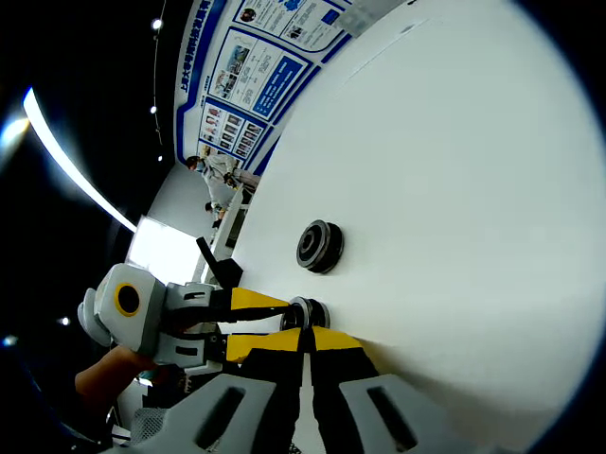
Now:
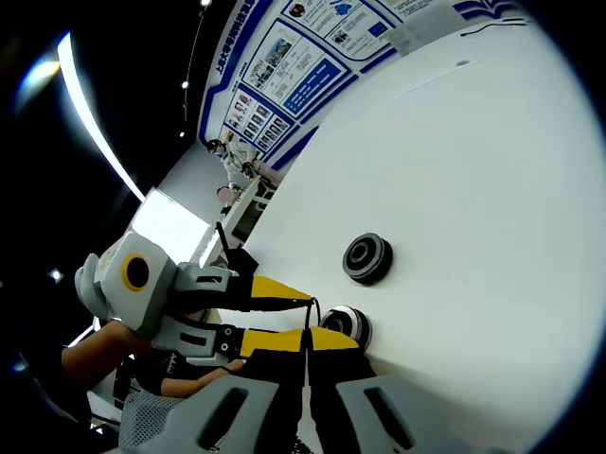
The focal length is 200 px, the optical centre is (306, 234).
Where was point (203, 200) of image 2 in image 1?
[193, 218]
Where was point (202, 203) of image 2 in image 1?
[192, 222]
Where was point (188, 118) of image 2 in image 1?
[164, 141]
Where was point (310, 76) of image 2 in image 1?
[273, 76]
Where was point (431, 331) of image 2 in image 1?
[384, 315]
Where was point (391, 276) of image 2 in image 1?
[344, 261]
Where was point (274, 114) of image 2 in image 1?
[245, 121]
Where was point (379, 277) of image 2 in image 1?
[332, 263]
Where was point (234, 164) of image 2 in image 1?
[215, 177]
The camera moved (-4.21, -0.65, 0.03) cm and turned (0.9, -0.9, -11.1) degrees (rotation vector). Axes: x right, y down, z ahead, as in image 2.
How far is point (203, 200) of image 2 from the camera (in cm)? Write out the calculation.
In image 1: (193, 218)
Lens distortion: too large to triangulate
Estimated depth ≈ 368.0 cm
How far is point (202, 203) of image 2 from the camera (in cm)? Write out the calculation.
In image 1: (192, 222)
Lens distortion: too large to triangulate
Estimated depth ≈ 366.6 cm
